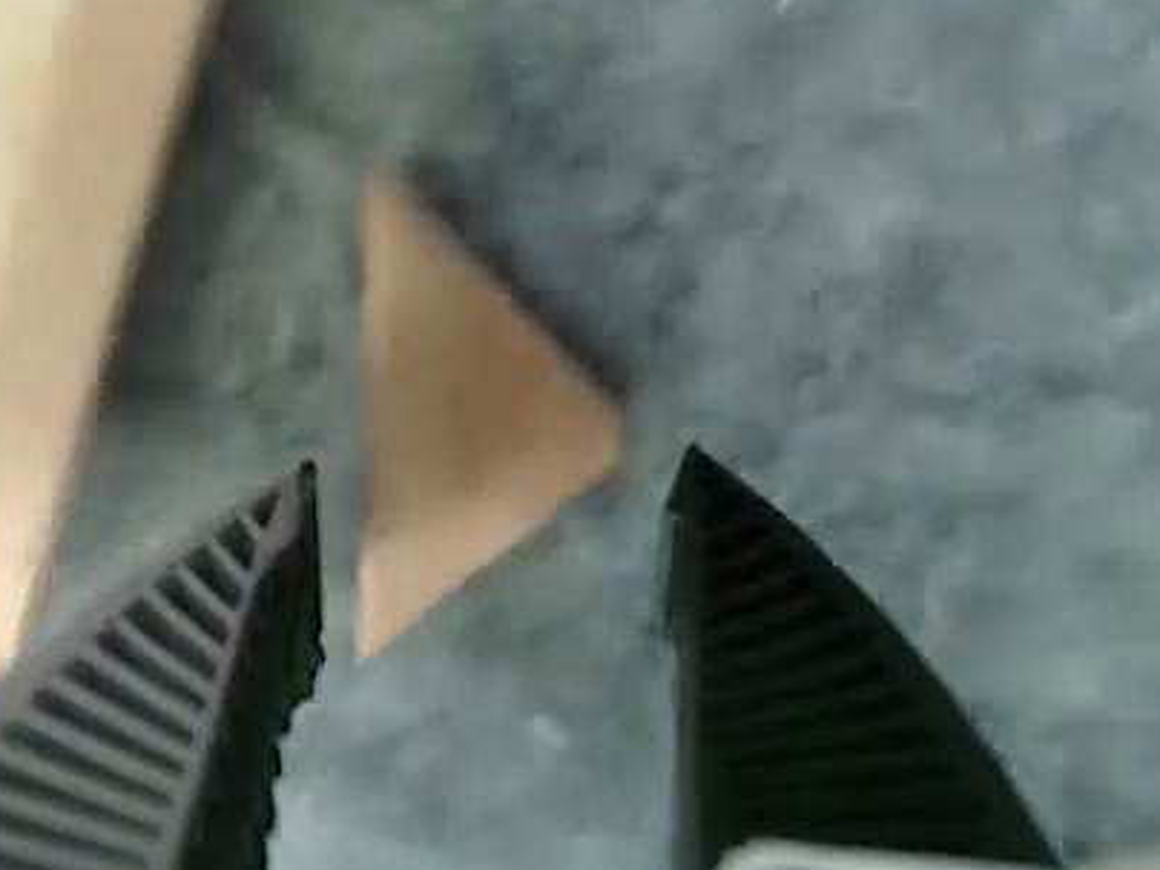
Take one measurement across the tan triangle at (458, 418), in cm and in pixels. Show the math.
True size ≈ 2.3 cm
Endpoints: (369, 417), (618, 421)
Size in the image = √((618 − 369)² + (421 − 417)²) = 249 px
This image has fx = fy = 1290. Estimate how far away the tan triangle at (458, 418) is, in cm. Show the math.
Distance = focal length × true size ÷ size in the image = 1290 × 2.3 ÷ 249 = 11.9 cm
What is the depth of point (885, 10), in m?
0.111
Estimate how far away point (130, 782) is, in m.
0.087
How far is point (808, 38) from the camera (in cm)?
11.2
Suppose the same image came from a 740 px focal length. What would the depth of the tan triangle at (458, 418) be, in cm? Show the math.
Distance = focal length × true size ÷ size in the image = 740 × 2.3 ÷ 249 = 6.8 cm
